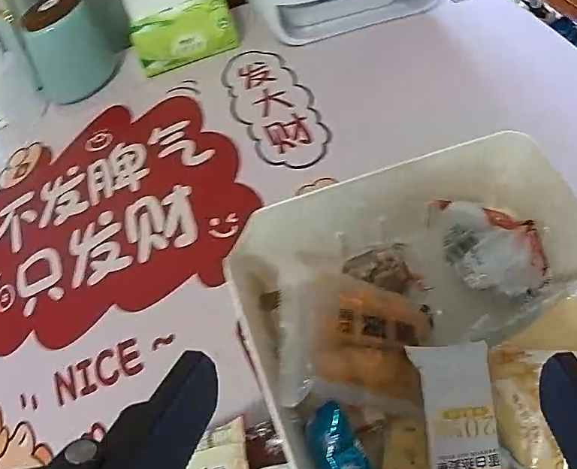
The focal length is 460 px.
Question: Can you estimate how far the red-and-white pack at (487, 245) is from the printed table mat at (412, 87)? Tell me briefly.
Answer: I get 24.9 cm.

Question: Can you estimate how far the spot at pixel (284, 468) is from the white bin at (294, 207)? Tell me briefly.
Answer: I get 17.5 cm.

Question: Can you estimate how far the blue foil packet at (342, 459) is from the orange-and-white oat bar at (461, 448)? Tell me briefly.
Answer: I get 7.1 cm.

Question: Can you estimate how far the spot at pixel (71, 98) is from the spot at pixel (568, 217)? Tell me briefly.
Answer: I get 59.6 cm.

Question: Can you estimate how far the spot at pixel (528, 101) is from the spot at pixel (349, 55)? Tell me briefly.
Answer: I get 22.0 cm.

